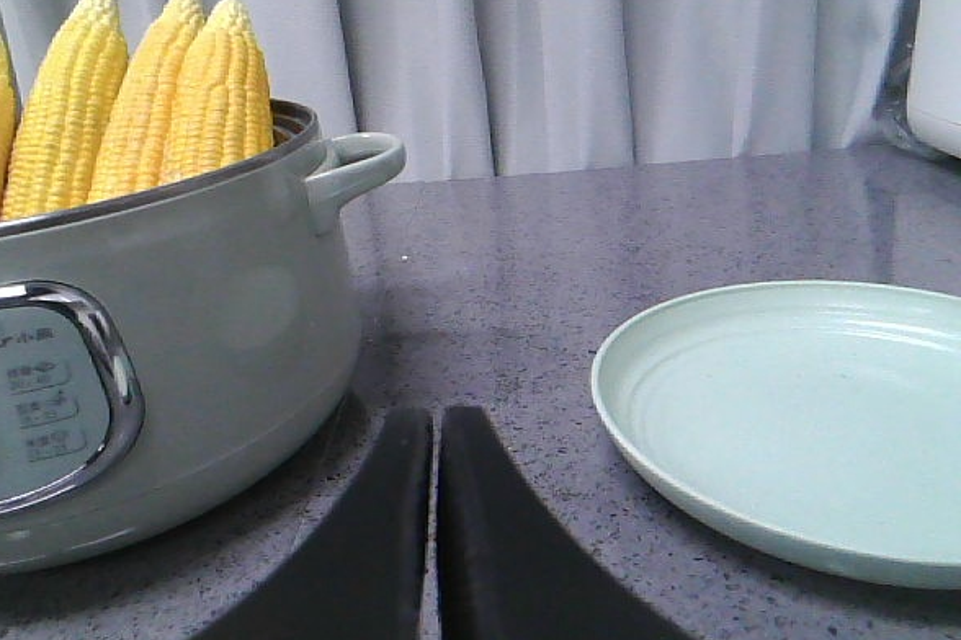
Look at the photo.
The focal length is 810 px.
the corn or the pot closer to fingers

pot

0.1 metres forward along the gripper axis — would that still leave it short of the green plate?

yes

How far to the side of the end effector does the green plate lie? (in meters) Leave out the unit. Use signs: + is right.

0.147

